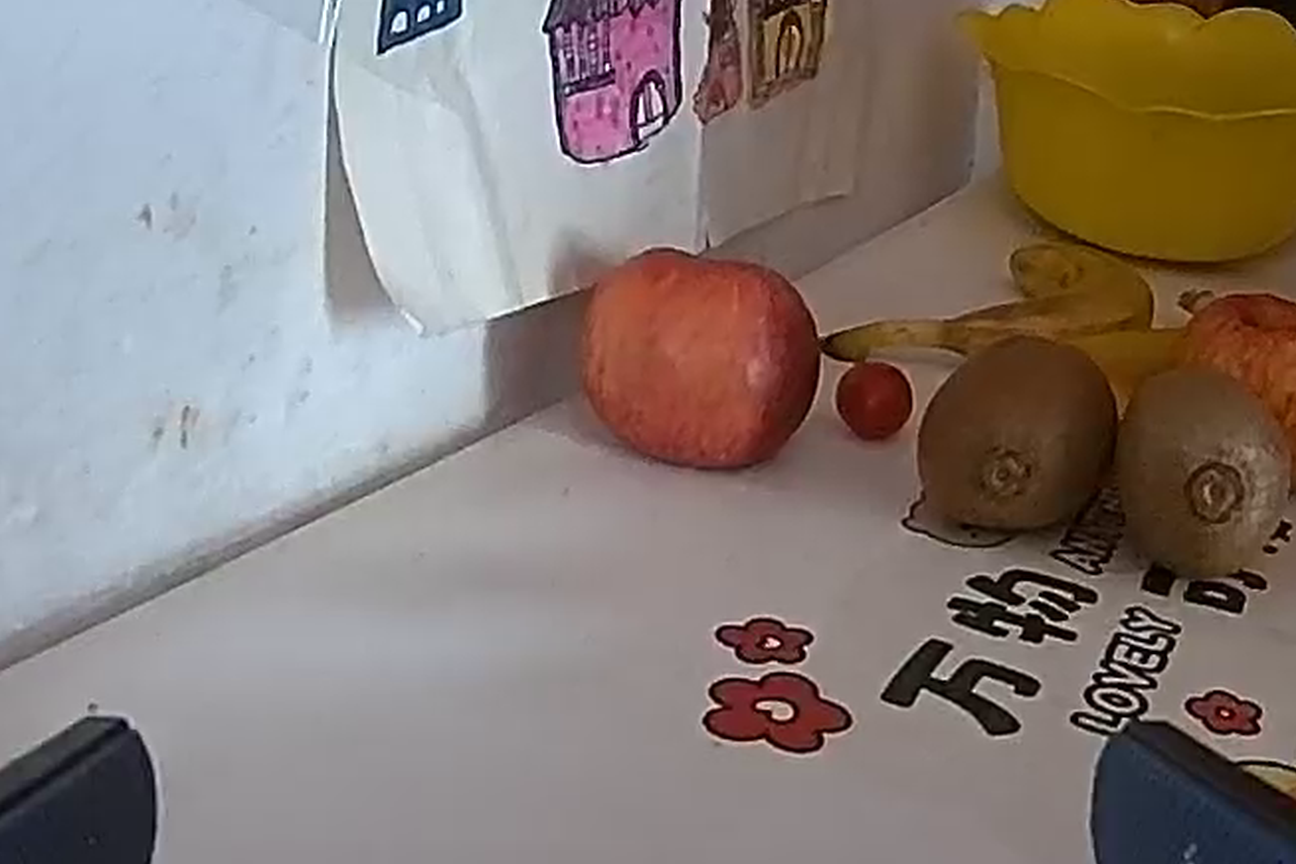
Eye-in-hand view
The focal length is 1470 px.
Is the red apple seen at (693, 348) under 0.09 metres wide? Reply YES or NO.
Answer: YES.
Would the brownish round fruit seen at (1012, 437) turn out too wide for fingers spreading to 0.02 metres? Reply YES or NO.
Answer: YES.
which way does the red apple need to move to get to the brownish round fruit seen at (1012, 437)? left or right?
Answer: Right.
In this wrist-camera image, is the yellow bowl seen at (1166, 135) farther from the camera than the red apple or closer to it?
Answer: Farther.
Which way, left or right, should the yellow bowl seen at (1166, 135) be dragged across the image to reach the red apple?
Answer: Left.
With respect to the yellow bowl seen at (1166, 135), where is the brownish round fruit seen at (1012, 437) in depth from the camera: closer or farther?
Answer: Closer.
